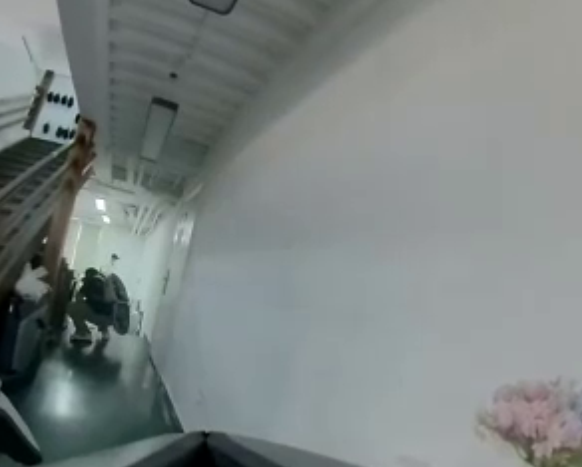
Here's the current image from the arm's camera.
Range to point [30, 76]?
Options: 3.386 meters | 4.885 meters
3.386 meters
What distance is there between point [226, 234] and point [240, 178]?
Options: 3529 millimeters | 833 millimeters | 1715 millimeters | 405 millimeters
405 millimeters
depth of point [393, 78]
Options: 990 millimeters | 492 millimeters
990 millimeters
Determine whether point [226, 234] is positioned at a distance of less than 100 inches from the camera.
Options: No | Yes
Yes
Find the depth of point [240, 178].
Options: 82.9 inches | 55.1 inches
82.9 inches
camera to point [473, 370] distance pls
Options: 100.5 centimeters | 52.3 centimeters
52.3 centimeters
